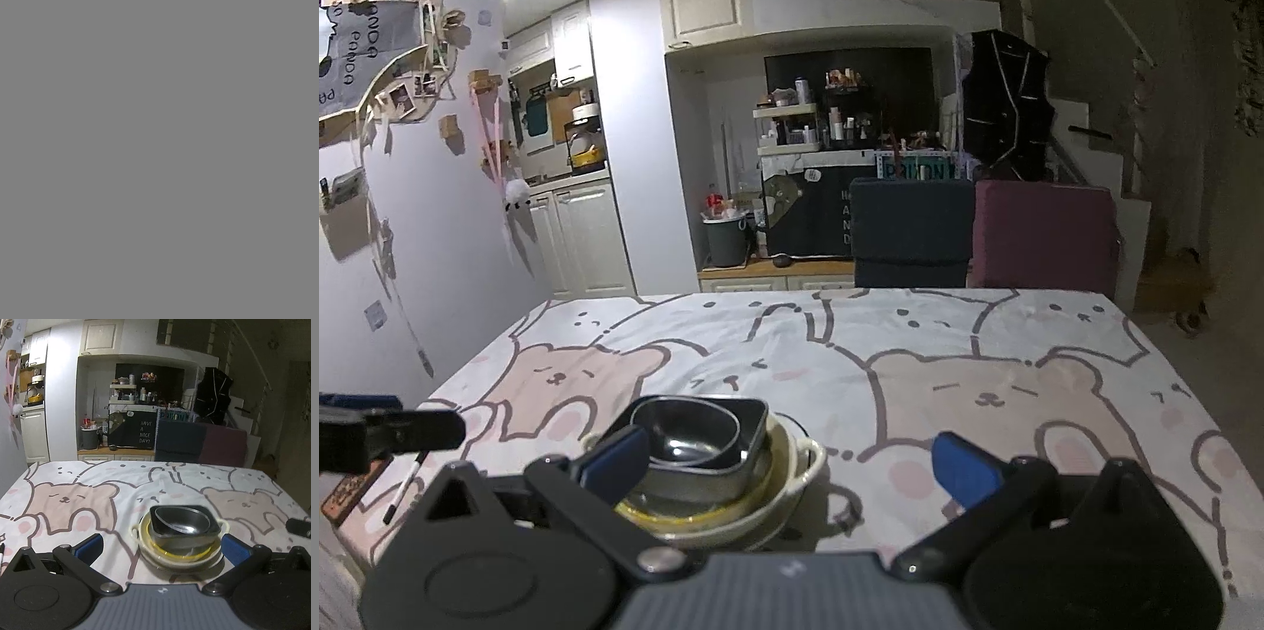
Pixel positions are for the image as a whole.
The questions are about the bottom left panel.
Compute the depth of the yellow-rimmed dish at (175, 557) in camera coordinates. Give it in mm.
304 mm from the camera.

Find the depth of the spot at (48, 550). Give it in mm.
I'd estimate 332 mm.

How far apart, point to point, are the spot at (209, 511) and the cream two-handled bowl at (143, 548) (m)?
About 0.161 m, straight-line.

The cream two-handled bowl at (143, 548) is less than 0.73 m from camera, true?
Yes.

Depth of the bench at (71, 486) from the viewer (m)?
Depth: 0.578 m.

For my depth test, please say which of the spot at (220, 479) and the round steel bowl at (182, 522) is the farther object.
I'd go with the spot at (220, 479).

